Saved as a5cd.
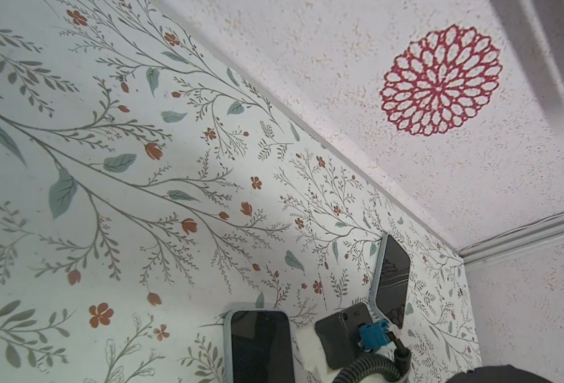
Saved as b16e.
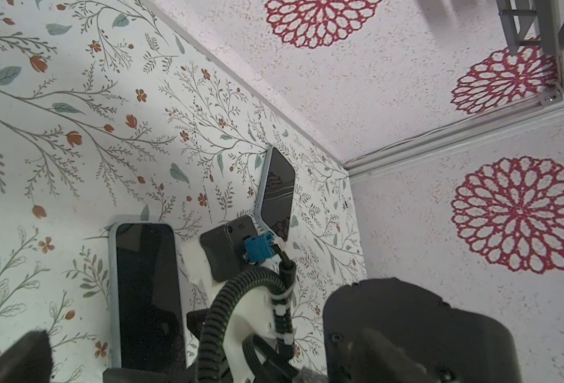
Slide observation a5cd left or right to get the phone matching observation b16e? Left
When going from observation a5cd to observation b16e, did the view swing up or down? Down
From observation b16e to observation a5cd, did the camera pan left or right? Left
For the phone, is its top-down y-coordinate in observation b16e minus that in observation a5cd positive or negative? Negative
